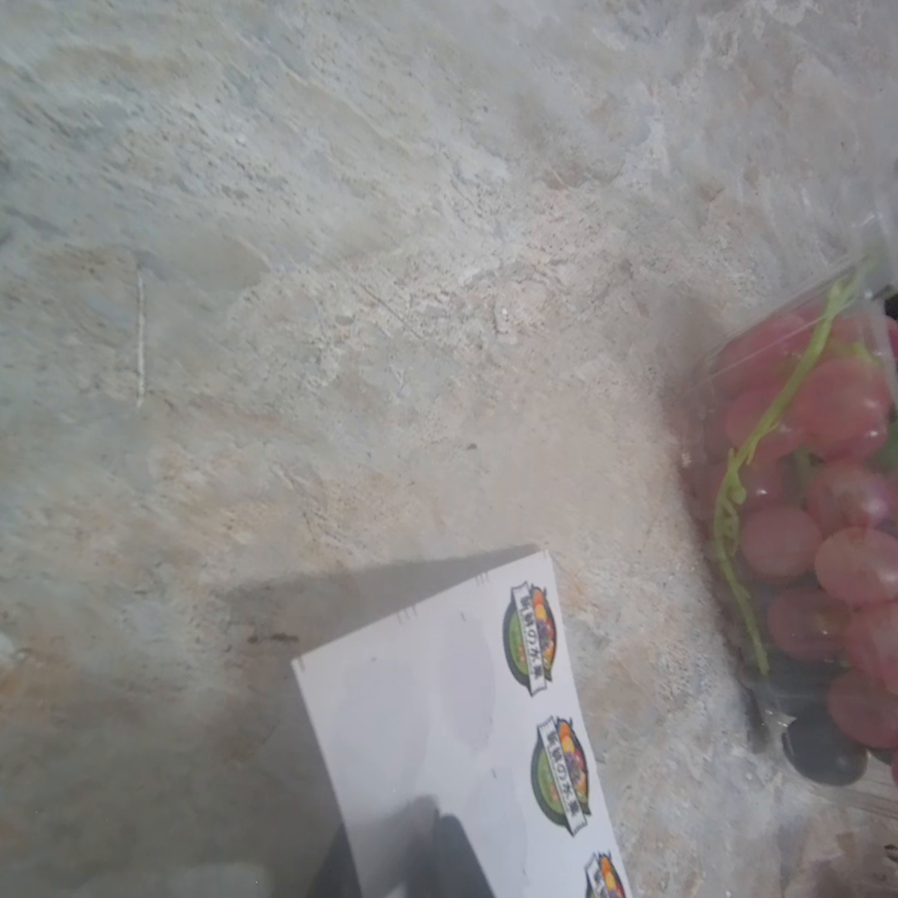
1. pointing line of jaws within 3 centimetres of the thin sticker sheet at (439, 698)
Yes or no?
yes
2. How far should I advance the hand so its fingertips are level with the thin sticker sheet?
roughly 1.2 centimetres
